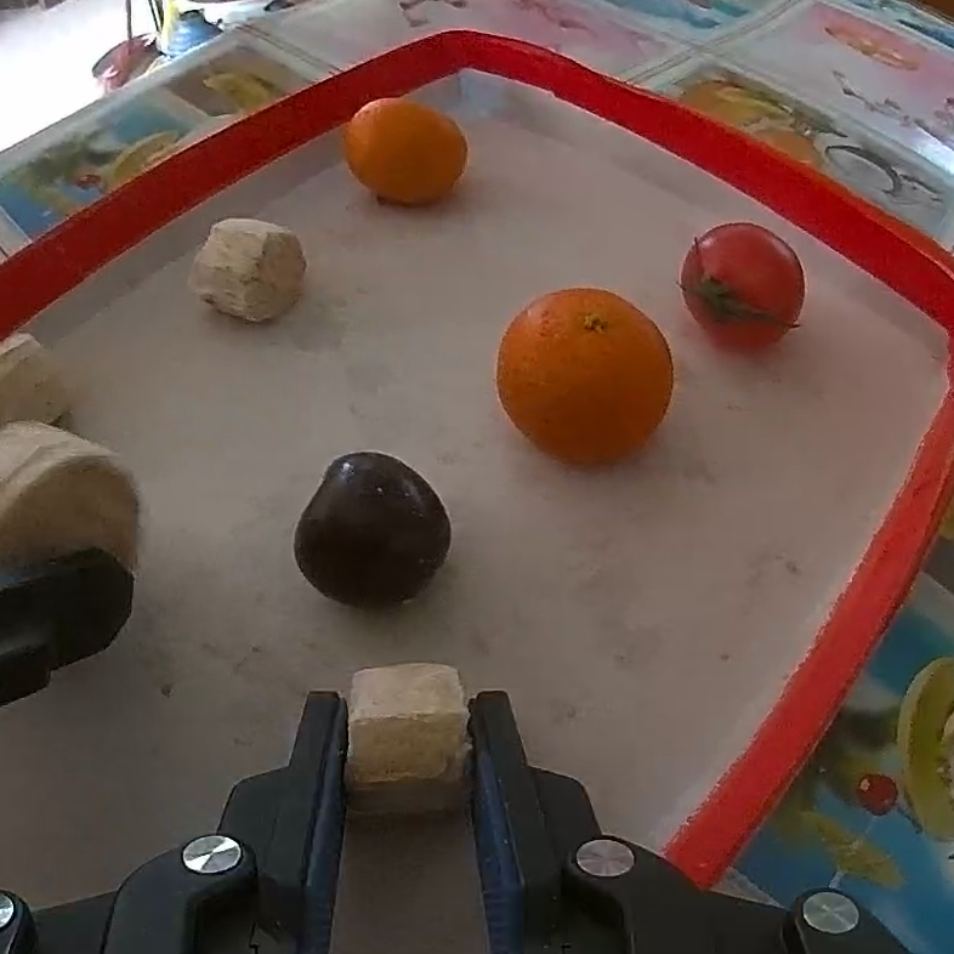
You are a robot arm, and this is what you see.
Question: From the camera's view, which of the two is not the rightmost: the orange at pixel (584,369) or the red fruit at pixel (739,271)?
A: the red fruit
B: the orange
Answer: B

Question: If the image's left-right axis were reversed, which side of the orange at pixel (584,369) would the red fruit at pixel (739,271) be on: left or right?
A: right
B: left
Answer: B

